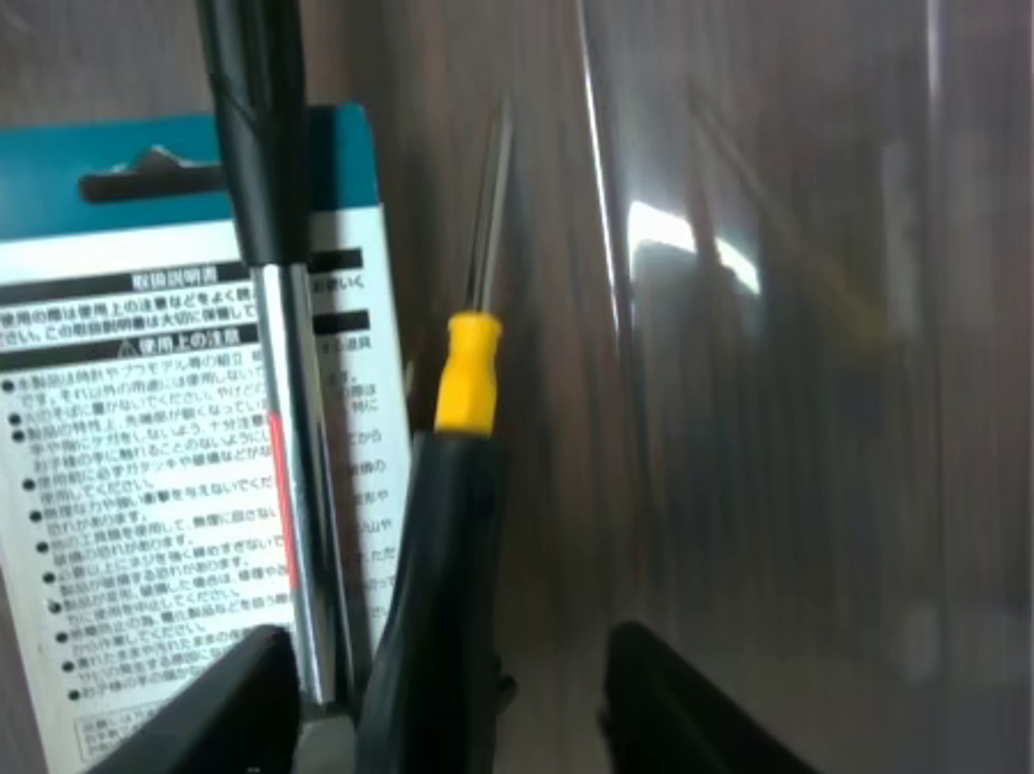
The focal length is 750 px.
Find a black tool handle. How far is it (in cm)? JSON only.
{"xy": [265, 180], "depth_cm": 12.0}
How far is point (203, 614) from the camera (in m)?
0.140
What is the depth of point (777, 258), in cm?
18.0
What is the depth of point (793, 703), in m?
0.202
